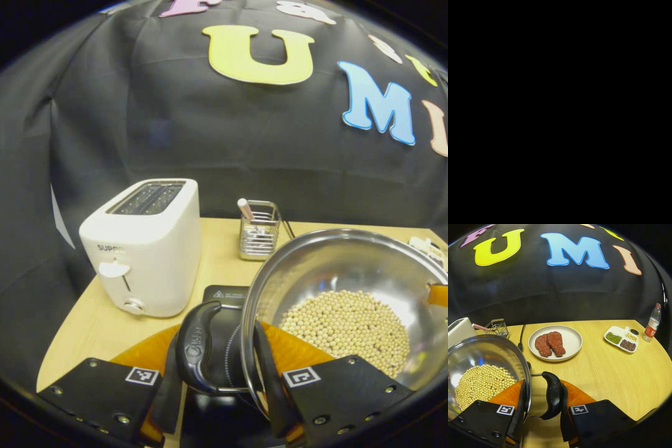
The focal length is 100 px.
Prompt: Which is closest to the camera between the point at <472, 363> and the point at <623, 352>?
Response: The point at <472, 363>.

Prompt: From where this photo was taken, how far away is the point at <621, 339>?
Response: 15.3 inches.

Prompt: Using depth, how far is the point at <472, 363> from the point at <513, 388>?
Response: 7.2 inches.

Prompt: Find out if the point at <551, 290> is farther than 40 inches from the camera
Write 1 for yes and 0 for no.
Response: 0

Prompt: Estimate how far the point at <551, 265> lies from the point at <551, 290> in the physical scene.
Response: 6.4 inches.

